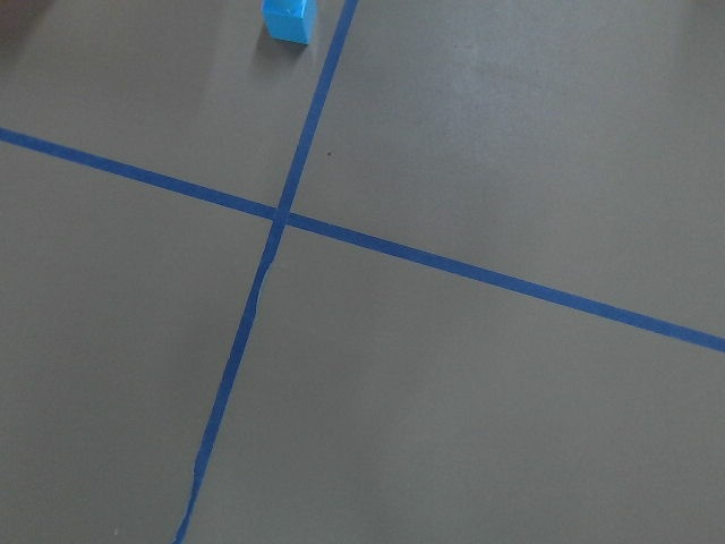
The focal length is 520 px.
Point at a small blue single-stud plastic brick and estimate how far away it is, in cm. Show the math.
Pixel: (288, 17)
Endpoints: (265, 22), (314, 22)
Size in pixels = 314 - 265 = 49 px
Actual size ~ 3.7 cm
Distance from the camera = focal length * actual size / size in pixels = 520 * 3.7 / 49 = 39.3 cm
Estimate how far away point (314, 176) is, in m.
0.402
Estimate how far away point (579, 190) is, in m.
0.398
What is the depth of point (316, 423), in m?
0.387
